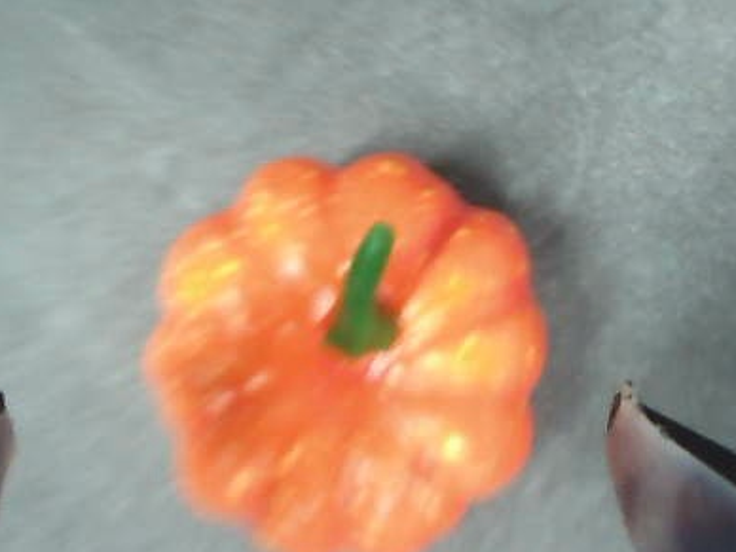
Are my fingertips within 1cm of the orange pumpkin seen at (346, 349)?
No

